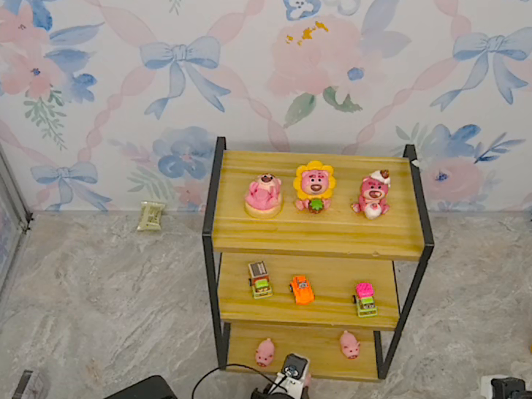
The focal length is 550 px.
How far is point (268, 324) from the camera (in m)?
0.863
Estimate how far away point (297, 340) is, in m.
1.007
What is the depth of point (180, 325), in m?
1.046
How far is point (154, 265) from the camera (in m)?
1.140
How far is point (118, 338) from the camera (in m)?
1.031
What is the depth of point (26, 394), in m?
0.897
